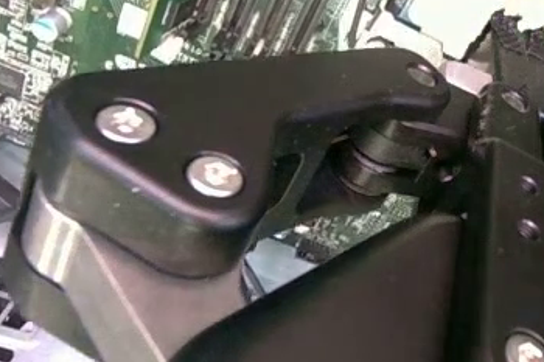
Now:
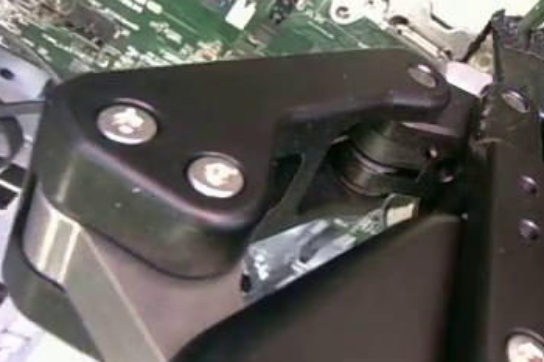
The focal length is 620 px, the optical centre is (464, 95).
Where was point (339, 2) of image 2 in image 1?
hidden
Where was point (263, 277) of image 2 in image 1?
hidden
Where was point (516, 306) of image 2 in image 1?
on the gripper
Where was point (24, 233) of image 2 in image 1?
on the gripper
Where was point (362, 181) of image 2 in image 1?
on the gripper
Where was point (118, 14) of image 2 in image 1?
hidden
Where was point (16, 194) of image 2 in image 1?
hidden
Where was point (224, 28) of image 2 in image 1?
hidden
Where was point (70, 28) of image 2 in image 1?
hidden
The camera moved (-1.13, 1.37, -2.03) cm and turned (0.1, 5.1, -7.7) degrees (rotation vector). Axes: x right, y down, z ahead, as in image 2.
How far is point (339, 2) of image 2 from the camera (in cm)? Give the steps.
Match in image 1: hidden, so can't triangulate
Depth by eye ≈ 22.3 cm
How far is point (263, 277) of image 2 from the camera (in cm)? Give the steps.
Match in image 1: hidden, so can't triangulate
Depth by eye ≈ 32.0 cm
